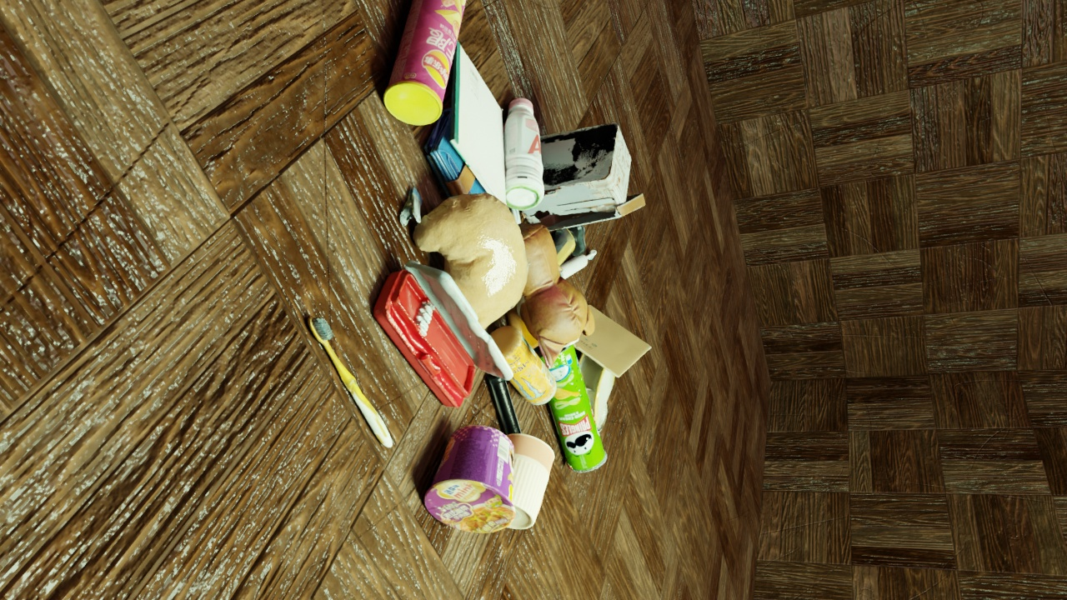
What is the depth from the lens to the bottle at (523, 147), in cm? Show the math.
Edge pixels: (521, 98), (525, 210)
True size across the view ≈ 17.5 cm
Apparent size = √((525 − 521)² + (210 − 98)²) = 112 px
Focal length ≈ 760 px
Depth = focal length × true size ÷ apparent size = 760 × 17.5 ÷ 112 = 118.8 cm
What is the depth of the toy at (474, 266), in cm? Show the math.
Edge pixels: (442, 201), (521, 297)
True size across the view ≈ 16.4 cm
Apparent size = √((521 − 442)² + (297 − 201)²) = 124 px
Depth = focal length × true size ÷ apparent size = 760 × 16.4 ÷ 124 = 100.5 cm
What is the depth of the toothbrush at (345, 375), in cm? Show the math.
Edge pixels: (314, 318), (391, 447)
True size across the view ≈ 16.1 cm
Apparent size = √((391 − 314)² + (447 − 318)²) = 150 px
Depth = focal length × true size ÷ apparent size = 760 × 16.1 ÷ 150 = 81.6 cm
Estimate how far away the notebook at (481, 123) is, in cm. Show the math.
Edge pixels: (458, 45), (503, 201)
True size across the view ≈ 23.2 cm
Apparent size = √((503 − 458)² + (201 − 45)²) = 162 px
Depth = focal length × true size ÷ apparent size = 760 × 23.2 ÷ 162 = 108.8 cm
